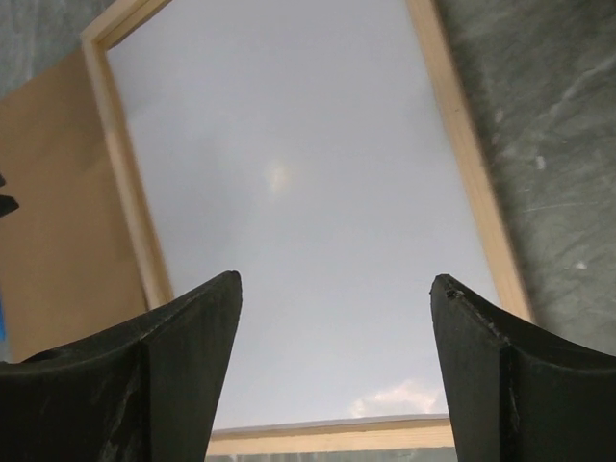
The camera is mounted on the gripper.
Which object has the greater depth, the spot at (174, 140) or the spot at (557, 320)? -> the spot at (174, 140)
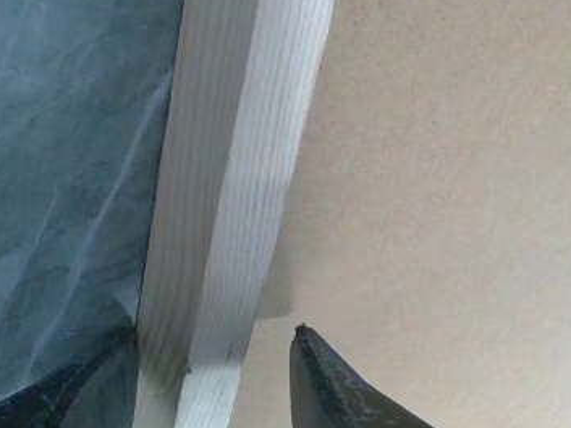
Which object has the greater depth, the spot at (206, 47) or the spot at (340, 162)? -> the spot at (340, 162)
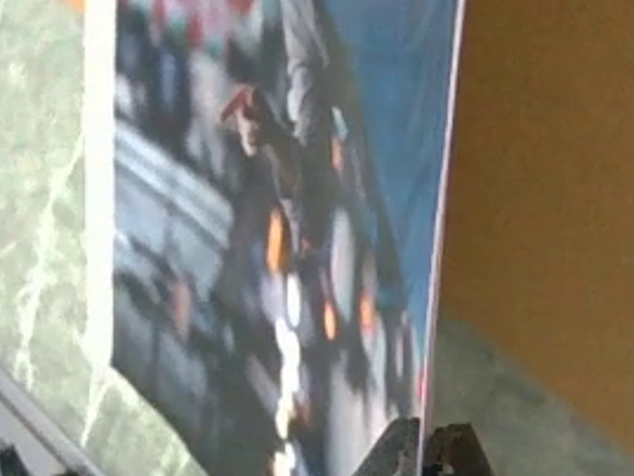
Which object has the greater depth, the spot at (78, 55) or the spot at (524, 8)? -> the spot at (78, 55)
